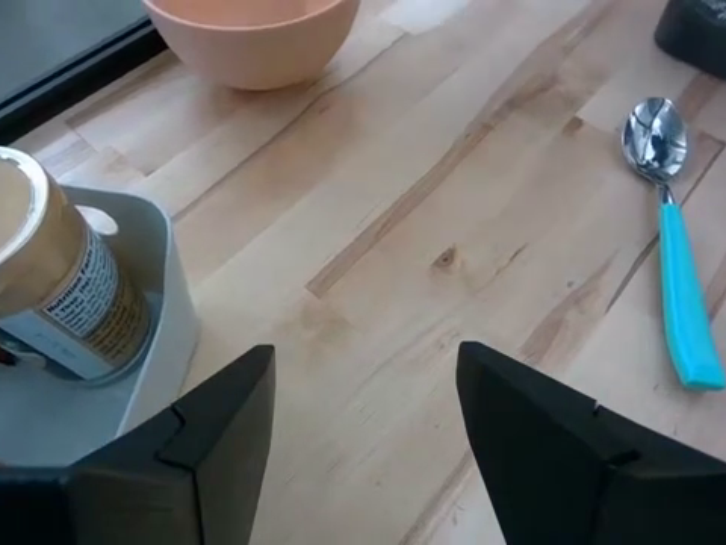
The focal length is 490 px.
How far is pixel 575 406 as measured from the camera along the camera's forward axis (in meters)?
0.076

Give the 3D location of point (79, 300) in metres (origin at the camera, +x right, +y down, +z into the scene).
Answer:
(-0.108, 0.011, 0.177)

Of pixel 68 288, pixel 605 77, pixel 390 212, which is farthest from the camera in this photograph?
pixel 605 77

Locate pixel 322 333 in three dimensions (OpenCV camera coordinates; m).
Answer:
(-0.022, 0.032, 0.258)

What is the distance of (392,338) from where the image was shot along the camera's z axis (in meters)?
0.259

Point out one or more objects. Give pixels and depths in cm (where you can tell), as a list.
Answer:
- grey bin (162, 288)
- jar (2, 259): 14.1 cm

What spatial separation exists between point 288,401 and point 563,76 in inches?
12.06

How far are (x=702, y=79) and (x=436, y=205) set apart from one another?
0.766 ft

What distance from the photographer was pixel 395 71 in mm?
367

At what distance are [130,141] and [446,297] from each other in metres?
0.234

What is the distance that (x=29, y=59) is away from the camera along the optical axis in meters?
1.600

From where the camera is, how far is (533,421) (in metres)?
0.077

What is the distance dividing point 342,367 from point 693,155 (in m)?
0.270

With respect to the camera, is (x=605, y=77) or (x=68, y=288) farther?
(x=605, y=77)

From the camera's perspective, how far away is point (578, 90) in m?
0.364

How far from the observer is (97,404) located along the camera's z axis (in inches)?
8.91

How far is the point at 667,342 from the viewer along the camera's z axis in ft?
0.862

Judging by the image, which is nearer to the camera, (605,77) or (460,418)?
(460,418)
